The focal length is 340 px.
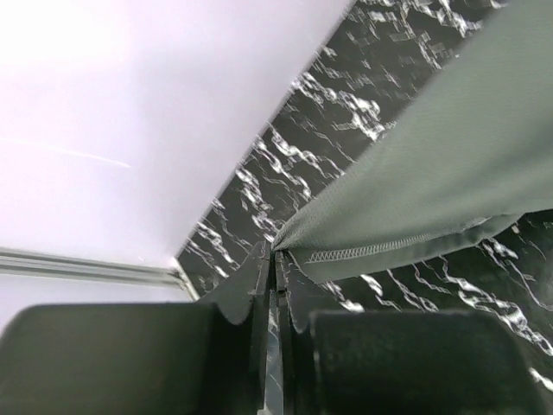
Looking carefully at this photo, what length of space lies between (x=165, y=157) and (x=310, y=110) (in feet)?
1.010

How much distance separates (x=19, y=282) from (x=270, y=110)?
0.569m

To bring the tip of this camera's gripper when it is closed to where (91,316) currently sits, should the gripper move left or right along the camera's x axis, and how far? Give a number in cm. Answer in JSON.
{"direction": "left", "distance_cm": 1.7}

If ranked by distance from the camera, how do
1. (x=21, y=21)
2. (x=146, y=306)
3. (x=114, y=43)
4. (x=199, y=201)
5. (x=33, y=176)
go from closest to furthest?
(x=146, y=306)
(x=21, y=21)
(x=114, y=43)
(x=33, y=176)
(x=199, y=201)

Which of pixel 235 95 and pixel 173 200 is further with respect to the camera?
pixel 173 200

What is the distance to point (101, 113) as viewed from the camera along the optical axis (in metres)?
0.535

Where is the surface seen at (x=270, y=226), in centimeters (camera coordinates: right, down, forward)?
(-1.4, 3.1, 68.3)

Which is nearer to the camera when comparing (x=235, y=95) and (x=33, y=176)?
(x=33, y=176)

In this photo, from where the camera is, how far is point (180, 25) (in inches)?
20.92

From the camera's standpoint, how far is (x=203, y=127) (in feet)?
2.181

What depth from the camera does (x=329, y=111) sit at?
2.190ft

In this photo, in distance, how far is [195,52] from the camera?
57.1 cm

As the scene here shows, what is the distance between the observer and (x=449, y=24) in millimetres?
565

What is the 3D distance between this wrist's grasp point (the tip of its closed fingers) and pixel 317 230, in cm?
2.3

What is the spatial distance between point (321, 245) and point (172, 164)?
22.42 inches

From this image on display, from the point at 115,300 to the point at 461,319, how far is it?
73.0cm

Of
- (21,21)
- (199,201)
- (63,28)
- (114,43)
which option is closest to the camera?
(21,21)

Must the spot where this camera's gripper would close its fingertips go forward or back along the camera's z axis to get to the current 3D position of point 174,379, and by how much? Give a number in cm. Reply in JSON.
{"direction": "back", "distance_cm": 11.0}

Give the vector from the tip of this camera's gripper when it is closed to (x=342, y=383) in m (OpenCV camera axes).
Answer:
(0.010, 0.001, -0.109)

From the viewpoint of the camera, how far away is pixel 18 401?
28 mm

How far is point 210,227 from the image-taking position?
2.575ft

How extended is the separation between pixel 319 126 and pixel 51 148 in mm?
467

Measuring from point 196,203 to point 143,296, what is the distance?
0.232 m

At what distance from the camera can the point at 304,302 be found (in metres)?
0.084

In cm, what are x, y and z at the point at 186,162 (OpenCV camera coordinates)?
(-18.7, -9.8, 68.9)

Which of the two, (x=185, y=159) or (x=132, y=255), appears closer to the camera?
(x=185, y=159)

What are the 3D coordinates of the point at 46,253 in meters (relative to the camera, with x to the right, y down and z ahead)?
(-0.423, 0.079, 0.609)
